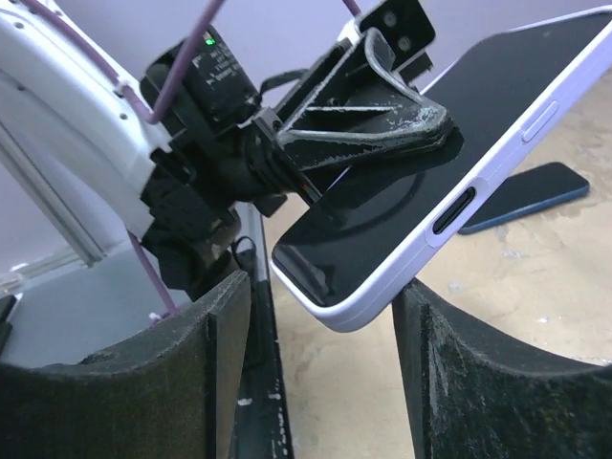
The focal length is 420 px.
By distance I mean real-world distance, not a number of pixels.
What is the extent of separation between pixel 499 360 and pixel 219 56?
0.828 ft

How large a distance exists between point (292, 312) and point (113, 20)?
1.494 ft

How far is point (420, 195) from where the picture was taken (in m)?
0.135

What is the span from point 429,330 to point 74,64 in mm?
333

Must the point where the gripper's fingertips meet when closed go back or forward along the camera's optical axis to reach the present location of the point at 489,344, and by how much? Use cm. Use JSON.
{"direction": "back", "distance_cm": 7.0}

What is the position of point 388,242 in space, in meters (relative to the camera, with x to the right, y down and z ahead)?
(0.026, 0.004, 0.129)

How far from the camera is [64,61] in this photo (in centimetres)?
31.4

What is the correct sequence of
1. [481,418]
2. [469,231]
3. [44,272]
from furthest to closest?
1. [44,272]
2. [469,231]
3. [481,418]

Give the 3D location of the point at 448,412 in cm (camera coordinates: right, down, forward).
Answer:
(2.8, 3.6, 8.0)

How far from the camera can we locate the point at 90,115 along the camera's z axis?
1.067 ft

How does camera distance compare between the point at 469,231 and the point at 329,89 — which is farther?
the point at 469,231

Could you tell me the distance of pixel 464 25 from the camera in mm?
630

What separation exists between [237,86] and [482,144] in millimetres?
184

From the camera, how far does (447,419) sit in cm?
8.1

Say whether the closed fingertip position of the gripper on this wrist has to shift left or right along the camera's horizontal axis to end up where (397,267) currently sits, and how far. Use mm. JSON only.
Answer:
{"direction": "right", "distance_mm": 22}

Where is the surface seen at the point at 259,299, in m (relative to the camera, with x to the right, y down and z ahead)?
(-0.052, 0.080, 0.475)

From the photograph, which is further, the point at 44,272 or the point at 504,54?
the point at 44,272

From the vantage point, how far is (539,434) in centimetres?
5.2

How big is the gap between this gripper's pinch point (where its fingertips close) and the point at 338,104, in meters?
0.103

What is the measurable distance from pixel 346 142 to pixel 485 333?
108 millimetres

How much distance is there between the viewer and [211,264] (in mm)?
399

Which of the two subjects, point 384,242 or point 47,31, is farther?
point 47,31

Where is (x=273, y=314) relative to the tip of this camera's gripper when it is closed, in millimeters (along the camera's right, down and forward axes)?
(-40, 76, 312)

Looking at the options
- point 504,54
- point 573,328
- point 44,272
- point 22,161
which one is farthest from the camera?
point 44,272

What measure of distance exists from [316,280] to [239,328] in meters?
0.030

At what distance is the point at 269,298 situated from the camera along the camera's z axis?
1.564 feet

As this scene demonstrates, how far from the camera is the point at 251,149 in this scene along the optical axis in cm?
26.9
